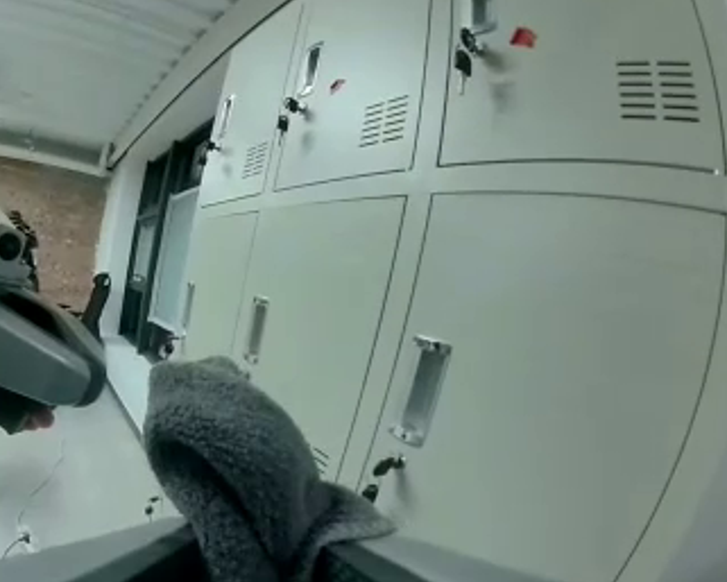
distant one of the spot at pixel (75, 272), the spot at pixel (386, 209) - the spot at pixel (75, 272)
the spot at pixel (522, 499) compared to the spot at pixel (295, 343), nearer - the spot at pixel (522, 499)
greater camera distance (the spot at pixel (467, 137), the spot at pixel (456, 515)) - the spot at pixel (467, 137)
estimated depth of the spot at pixel (413, 458) - 13.1 inches
Euclidean distance the spot at pixel (456, 515) to the spot at pixel (386, 209) - 13.1 inches
